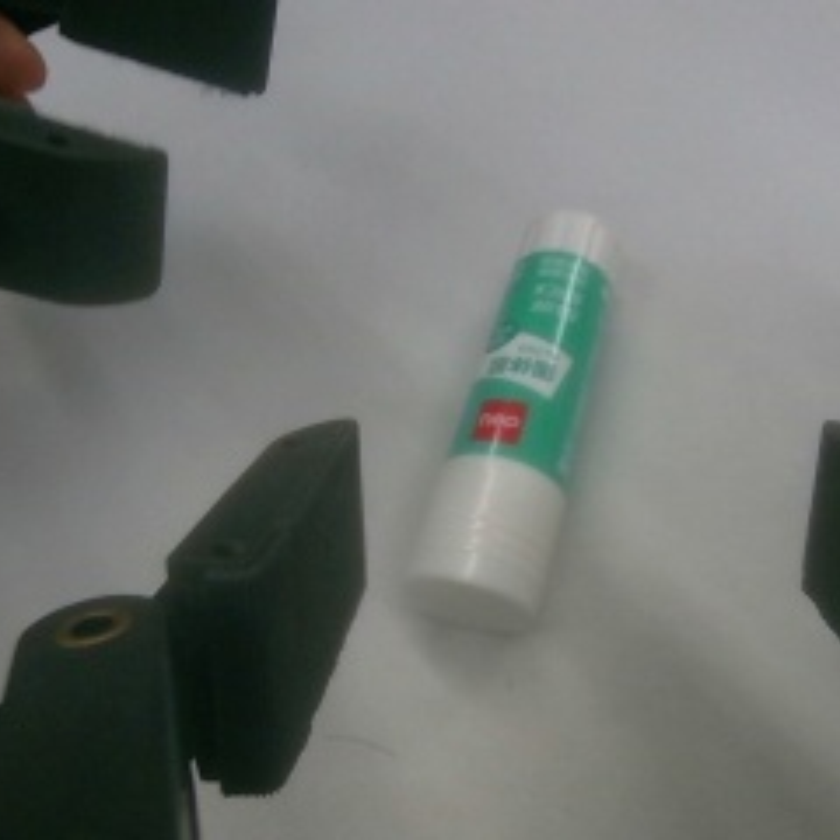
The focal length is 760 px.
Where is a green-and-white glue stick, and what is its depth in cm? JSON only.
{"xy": [484, 547], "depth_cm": 13.4}
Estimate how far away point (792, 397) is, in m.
0.173
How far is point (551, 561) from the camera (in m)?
0.157
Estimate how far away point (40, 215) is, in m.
0.092
